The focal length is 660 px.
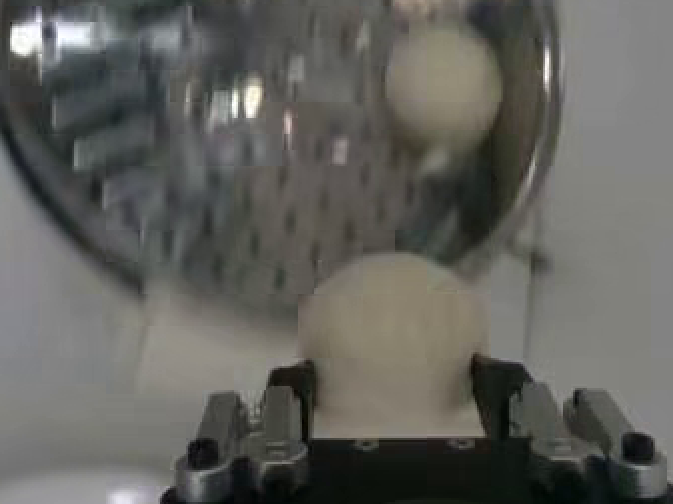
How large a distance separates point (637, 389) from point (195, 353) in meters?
0.37

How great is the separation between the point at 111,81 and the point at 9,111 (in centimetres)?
5.9

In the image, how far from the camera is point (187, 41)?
1.176 feet

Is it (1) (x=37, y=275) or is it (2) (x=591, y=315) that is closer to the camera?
(1) (x=37, y=275)

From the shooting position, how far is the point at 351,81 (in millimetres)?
391

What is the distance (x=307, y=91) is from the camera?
0.38 m

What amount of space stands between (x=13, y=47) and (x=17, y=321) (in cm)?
20.6

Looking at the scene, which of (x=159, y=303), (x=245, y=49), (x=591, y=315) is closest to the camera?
(x=159, y=303)

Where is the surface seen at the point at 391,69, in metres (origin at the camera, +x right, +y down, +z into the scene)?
(0.033, -0.108, 0.385)

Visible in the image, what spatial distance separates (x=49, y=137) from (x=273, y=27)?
139 millimetres

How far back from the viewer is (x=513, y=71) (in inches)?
15.32

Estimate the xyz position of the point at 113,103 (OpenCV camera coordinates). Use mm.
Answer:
(-113, -76, 338)

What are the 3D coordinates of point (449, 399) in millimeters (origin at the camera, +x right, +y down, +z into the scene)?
(39, 50, 227)

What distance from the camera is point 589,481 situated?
0.15 metres

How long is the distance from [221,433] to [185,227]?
19.9 cm

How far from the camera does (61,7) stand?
0.33 m

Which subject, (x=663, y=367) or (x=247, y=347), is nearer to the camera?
(x=247, y=347)

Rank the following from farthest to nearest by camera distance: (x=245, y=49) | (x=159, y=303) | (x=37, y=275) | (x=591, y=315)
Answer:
(x=591, y=315), (x=37, y=275), (x=245, y=49), (x=159, y=303)

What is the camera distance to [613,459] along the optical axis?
150 millimetres

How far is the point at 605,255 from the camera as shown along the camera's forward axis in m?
0.56

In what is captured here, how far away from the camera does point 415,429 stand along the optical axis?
22.1 centimetres

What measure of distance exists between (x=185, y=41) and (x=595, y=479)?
11.86 inches

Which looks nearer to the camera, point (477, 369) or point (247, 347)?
point (477, 369)
